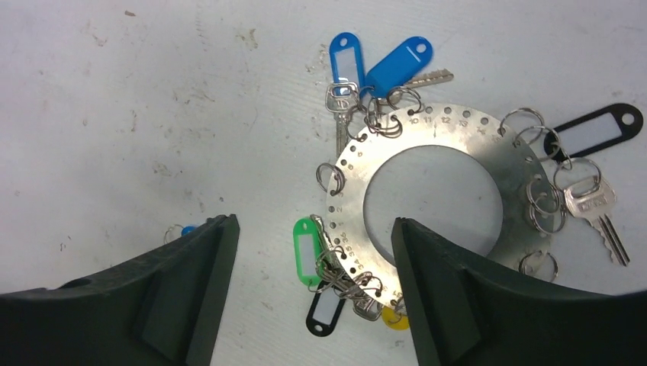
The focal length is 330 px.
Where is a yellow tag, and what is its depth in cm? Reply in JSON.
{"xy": [396, 320], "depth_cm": 22.6}
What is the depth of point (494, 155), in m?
0.202
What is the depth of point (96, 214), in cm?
31.4
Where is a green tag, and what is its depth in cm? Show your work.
Pixel: (306, 232)
Endpoints: (304, 218), (311, 285)
Size in pixels = sqrt((311 - 304)^2 + (285 - 218)^2) = 67 px
Real size: about 4.9 cm
Distance = focal length * real size / size in pixels = 330 * 4.9 / 67 = 24.1 cm
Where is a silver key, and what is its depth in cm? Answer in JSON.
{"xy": [589, 206], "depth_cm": 18.9}
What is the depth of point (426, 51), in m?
0.210
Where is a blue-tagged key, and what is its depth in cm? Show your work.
Pixel: (407, 59)
Endpoints: (369, 92), (428, 41)
Size in pixels = sqrt((428 - 369)^2 + (92 - 41)^2) = 78 px
Real size: about 4.8 cm
Distance = focal length * real size / size in pixels = 330 * 4.8 / 78 = 20.3 cm
